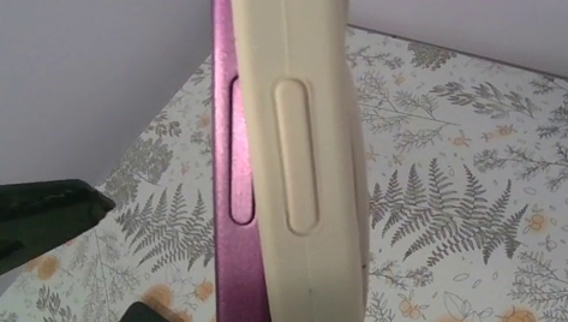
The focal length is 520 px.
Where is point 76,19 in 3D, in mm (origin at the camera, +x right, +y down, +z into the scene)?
(-240, -165, 645)

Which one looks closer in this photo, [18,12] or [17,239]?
[17,239]

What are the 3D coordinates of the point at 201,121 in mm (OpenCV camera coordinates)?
(-97, -46, 641)

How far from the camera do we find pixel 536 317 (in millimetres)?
346

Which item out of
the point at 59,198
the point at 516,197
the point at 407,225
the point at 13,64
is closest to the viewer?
the point at 59,198

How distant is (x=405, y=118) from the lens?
501 mm

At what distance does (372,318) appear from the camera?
40.3 centimetres

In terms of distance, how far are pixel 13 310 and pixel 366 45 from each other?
1.621 ft

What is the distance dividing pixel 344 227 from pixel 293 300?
0.036 ft

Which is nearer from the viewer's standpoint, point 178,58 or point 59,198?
point 59,198

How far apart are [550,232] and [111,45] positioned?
0.558 metres

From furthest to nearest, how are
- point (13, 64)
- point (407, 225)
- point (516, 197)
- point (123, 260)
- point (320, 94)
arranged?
point (13, 64) > point (123, 260) > point (407, 225) > point (516, 197) > point (320, 94)

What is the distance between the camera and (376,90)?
539 mm

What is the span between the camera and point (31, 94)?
2.105 feet

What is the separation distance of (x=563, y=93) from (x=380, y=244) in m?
0.212

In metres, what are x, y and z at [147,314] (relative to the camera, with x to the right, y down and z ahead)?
(-0.128, 0.146, 0.501)

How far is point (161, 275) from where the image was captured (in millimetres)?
532

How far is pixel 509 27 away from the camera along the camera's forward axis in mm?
451

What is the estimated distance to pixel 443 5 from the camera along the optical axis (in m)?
0.490

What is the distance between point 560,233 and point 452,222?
8.5 centimetres

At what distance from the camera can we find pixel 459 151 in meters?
0.452

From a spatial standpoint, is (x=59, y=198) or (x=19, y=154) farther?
(x=19, y=154)

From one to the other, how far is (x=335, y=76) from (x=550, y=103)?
1.467ft
